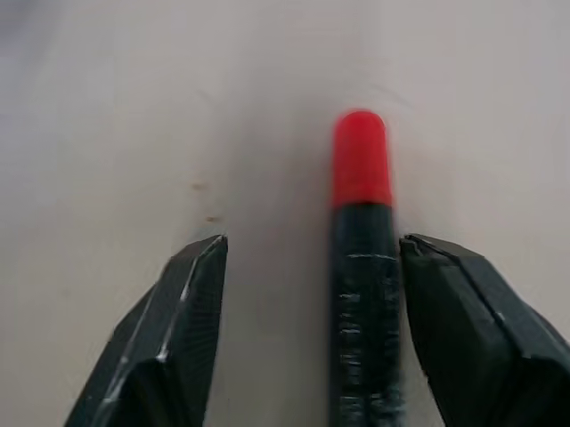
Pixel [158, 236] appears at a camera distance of 11.1 centimetres.
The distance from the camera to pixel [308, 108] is 12.6 centimetres.
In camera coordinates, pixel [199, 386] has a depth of 7.0 centimetres.
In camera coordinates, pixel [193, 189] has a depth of 11.7 centimetres.
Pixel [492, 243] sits 10.4 centimetres from the camera.
